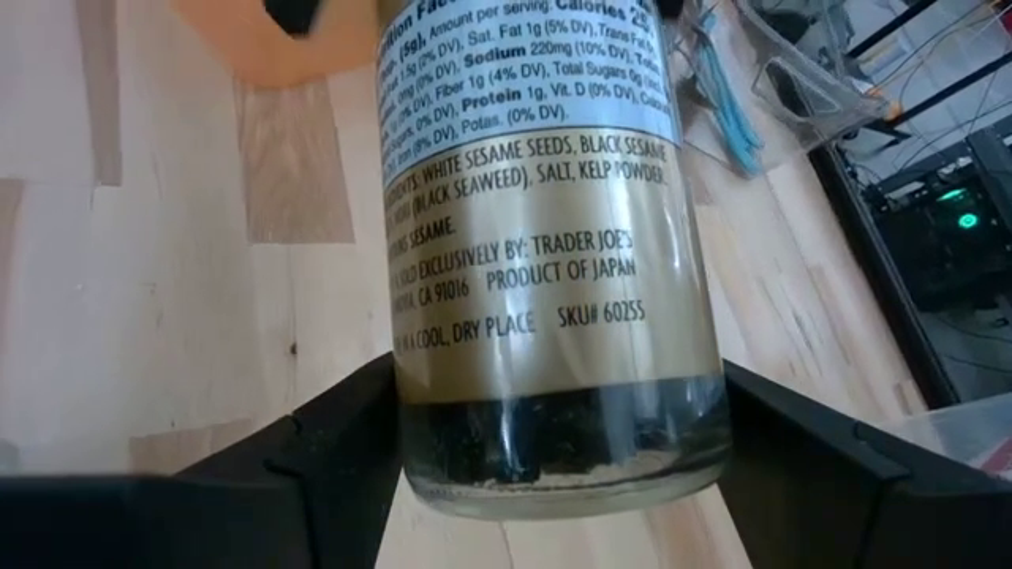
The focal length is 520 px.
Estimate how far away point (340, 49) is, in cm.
26.3
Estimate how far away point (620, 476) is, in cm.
6.9
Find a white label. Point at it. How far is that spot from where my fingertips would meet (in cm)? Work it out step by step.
Where the fingertips would meet: at (556, 375), depth ≈ 10.9 cm
White label: at (497, 68), depth ≈ 7.9 cm
Ahead = object depth − fingertip depth = 7.9 − 10.9 = -3.0 cm
Right of the fingertips ≈ -1.2 cm
Down from the fingertips ≈ -5.2 cm
Distance = √(ahead² + right² + down²) = √((-3.0)² + (-1.2)² + (-5.2)²) = 6.1 cm
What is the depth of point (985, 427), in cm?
28.3
